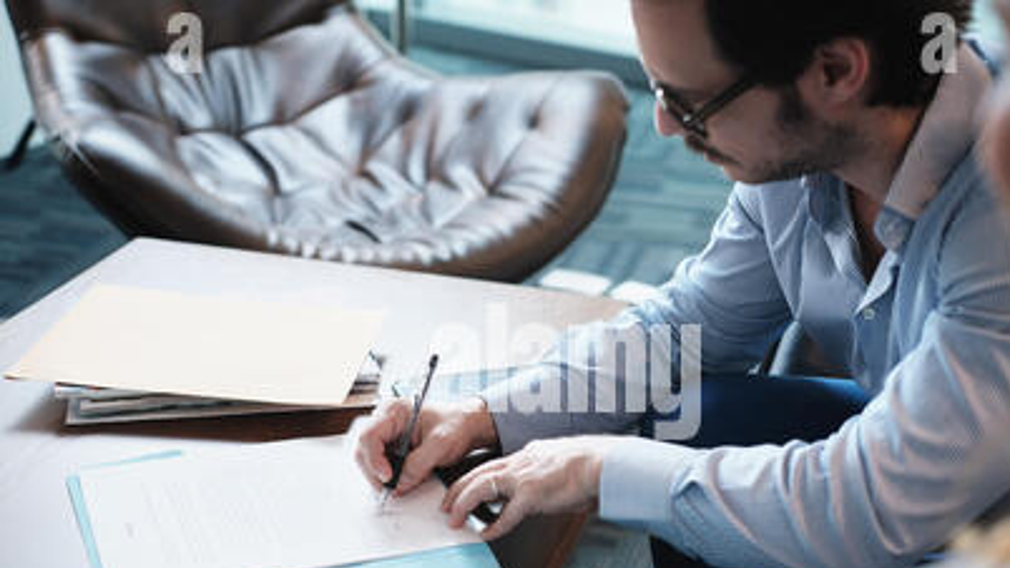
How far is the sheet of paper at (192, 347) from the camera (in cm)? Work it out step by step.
Edges: (44, 333), (367, 359)
Actual size: about 30.2 cm
Apparent size = sqrt((367 - 44)^2 + (359 - 333)^2) = 324 px
Focal length: about 1150 px
Depth = focal length * actual size / apparent size = 1150 * 30.2 / 324 = 107.2 cm
